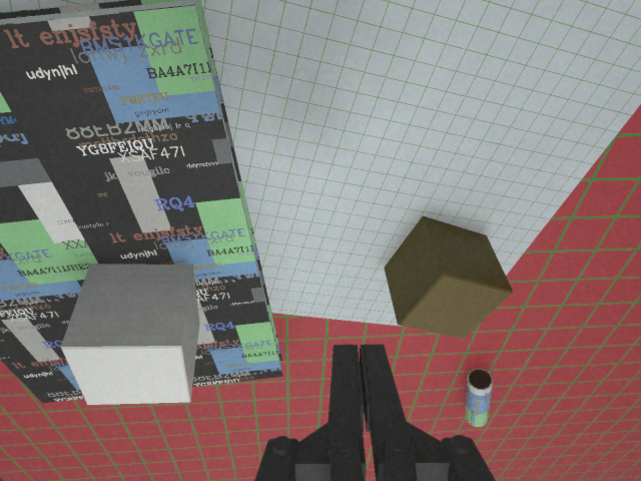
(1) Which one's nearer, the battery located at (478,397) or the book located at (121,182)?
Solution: The book
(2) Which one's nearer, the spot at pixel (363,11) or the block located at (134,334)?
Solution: The spot at pixel (363,11)
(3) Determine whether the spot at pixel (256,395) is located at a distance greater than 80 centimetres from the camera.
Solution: No
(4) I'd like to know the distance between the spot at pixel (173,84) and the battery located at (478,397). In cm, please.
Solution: About 31.5 centimetres
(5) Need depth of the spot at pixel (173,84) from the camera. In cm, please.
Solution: About 18.4 centimetres
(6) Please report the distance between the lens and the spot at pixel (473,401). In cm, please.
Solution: About 38.1 centimetres
